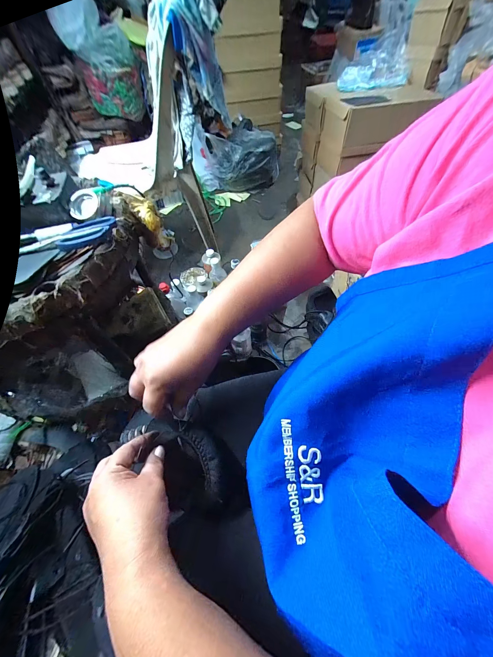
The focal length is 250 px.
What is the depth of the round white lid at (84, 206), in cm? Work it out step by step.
Opposite edges: (84, 188), (84, 221)
Actual size ≈ 5.1 cm
Apparent size = 221 - 188 = 33 px
Depth = focal length * actual size / apparent size = 250 * 5.1 / 33 = 38.6 cm
